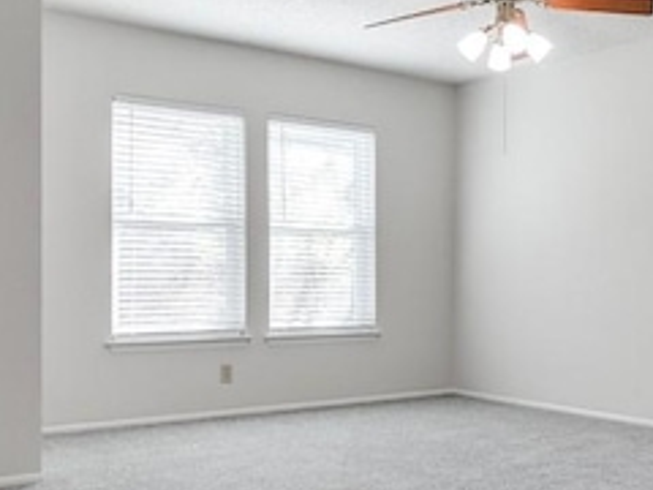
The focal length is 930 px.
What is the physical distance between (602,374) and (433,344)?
1550mm

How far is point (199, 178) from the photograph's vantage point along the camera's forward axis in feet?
20.2

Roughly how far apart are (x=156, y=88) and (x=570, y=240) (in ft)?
9.65

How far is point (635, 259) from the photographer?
5.90 m

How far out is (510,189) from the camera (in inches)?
271

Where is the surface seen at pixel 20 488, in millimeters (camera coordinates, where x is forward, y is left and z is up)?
(4102, 1306, -1055)

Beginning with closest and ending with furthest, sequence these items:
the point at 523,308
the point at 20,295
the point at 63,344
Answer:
the point at 20,295, the point at 63,344, the point at 523,308

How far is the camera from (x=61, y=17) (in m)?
5.71

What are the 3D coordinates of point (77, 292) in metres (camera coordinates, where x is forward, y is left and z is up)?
(5.68, 1.46, -0.29)

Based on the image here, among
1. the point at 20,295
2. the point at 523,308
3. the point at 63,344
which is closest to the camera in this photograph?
the point at 20,295

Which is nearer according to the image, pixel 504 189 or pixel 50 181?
pixel 50 181

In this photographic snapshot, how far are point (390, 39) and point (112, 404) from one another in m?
2.86

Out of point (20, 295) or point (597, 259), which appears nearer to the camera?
point (20, 295)

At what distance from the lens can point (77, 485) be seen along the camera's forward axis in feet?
13.6

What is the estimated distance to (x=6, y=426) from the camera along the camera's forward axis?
4144 mm

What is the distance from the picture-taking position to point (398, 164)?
7058 millimetres

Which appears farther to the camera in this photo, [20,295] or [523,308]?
[523,308]

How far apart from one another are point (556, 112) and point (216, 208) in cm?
247

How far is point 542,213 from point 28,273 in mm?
3747

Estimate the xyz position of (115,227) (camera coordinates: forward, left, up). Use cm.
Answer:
(584, 127, 10)

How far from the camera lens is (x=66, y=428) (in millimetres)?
5570

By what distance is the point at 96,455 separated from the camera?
484cm

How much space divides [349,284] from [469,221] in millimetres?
1137
